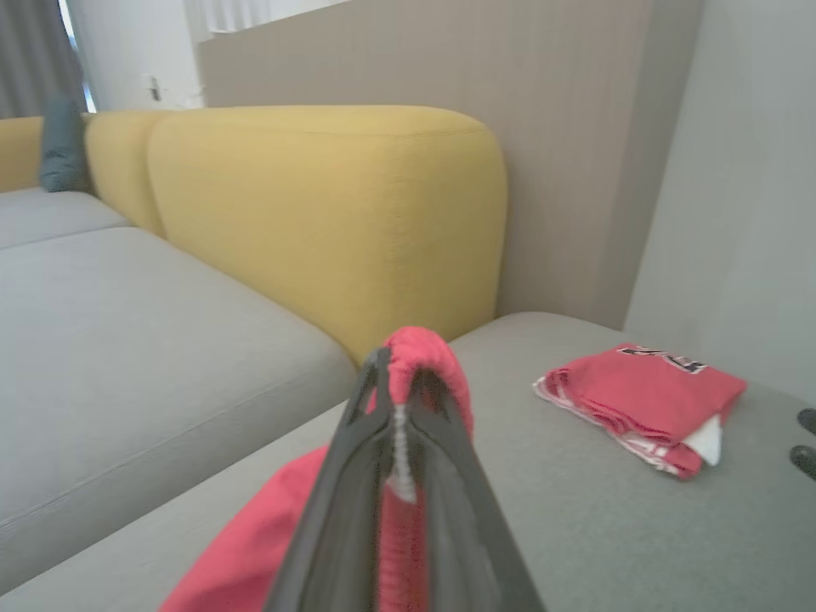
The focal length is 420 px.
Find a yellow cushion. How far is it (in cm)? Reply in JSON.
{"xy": [331, 201], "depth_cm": 65.5}
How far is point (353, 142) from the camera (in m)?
0.618
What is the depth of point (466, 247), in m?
0.700
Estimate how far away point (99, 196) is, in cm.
186.5
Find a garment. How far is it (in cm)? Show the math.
Position in the image: (655, 396)
Edge pixels: (559, 368), (720, 432)
Size in the image = sqrt((720 - 559)^2 + (432 - 368)^2) = 173 px
Real size: about 17.0 cm
Depth = focal length * real size / size in the image = 420 * 17.0 / 173 = 41.3 cm
